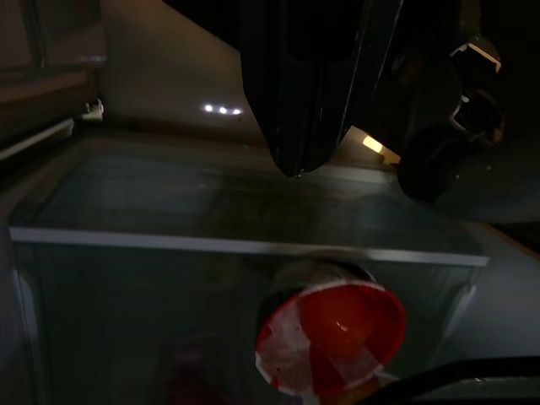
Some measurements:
**Question:** Give the depth of the point at x=45, y=173 relative to the camera. I need it in cm. Reply in plain English.
**Answer:** The point at x=45, y=173 sits about 35.3 cm away.

**Question:** Camera distance of the point at x=27, y=104 (cm)? Reply in plain English.
**Answer:** The depth is 30.6 cm.

**Question:** The point at x=398, y=258 and the point at x=309, y=275: which is further from the camera? Reply in plain English.
**Answer:** My answer is the point at x=398, y=258.

**Question:** Need depth of the point at x=352, y=65 from the camera. I need it in cm. Reply in plain English.
**Answer:** 6.6 cm.

**Question:** Of the point at x=458, y=337 and the point at x=26, y=164, which lies nearer to the camera? Reply in plain English.
**Answer:** Going with the point at x=26, y=164.

**Question:** Length of the straight line joining the point at x=26, y=164 and the point at x=458, y=337 (cm)? Reply in plain English.
**Answer:** Just about 53.2 cm.

